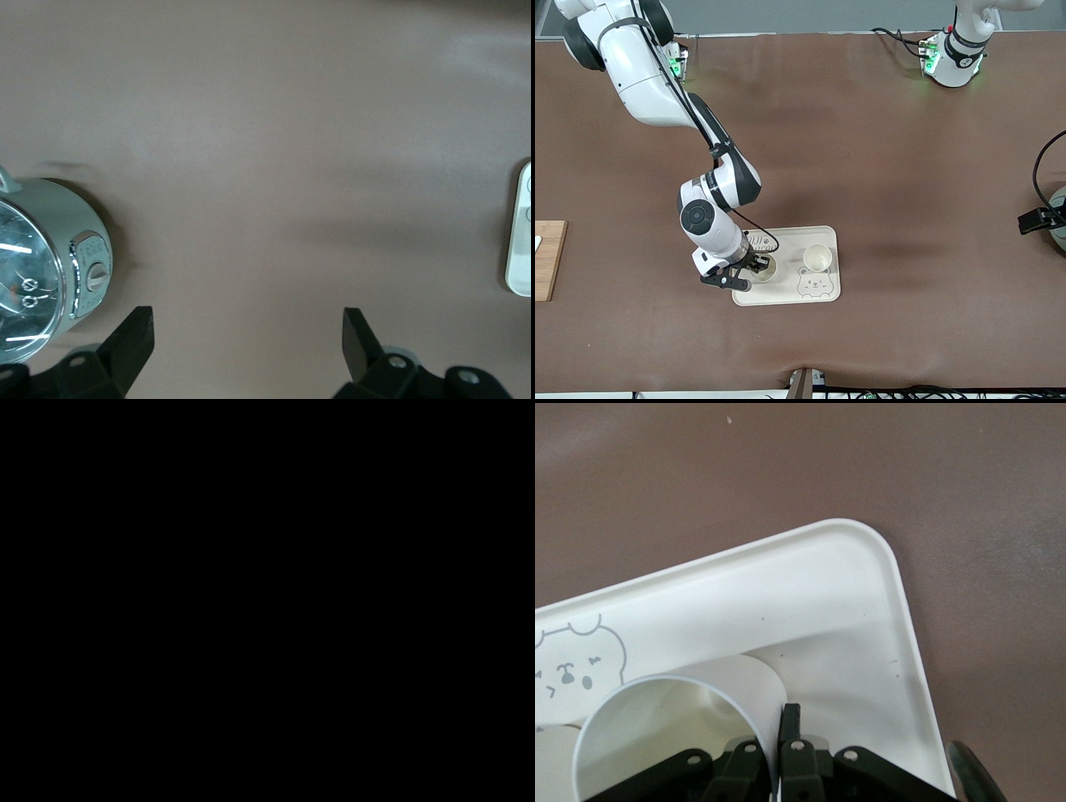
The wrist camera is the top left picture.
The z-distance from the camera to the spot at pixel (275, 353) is 55.0 cm.
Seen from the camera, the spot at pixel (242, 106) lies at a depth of 49.4 cm.
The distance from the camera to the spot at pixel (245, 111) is 49.5 cm.
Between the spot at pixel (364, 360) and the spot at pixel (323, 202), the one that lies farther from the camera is the spot at pixel (323, 202).
